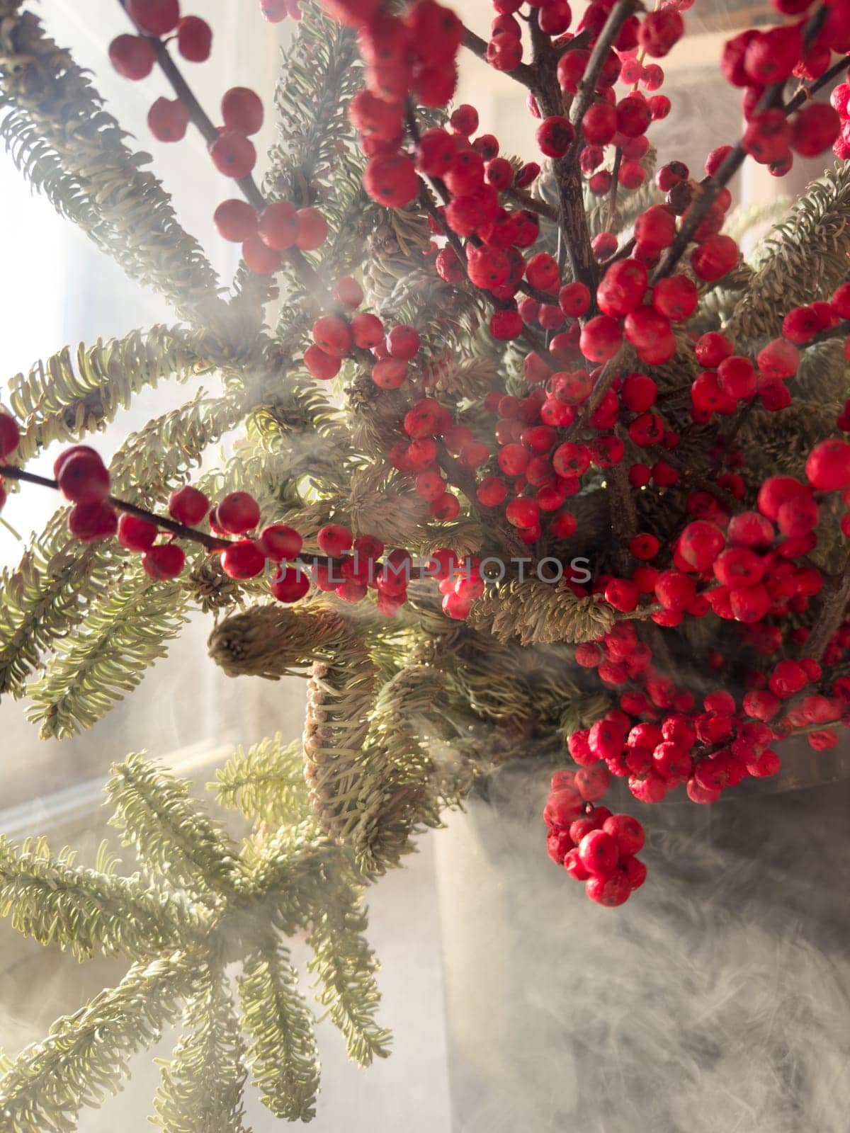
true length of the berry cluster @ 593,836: 0.039 m
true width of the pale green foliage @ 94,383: 0.020 m
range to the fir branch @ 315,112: 0.292 m
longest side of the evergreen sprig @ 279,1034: 0.056 m
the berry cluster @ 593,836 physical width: 0.025 m
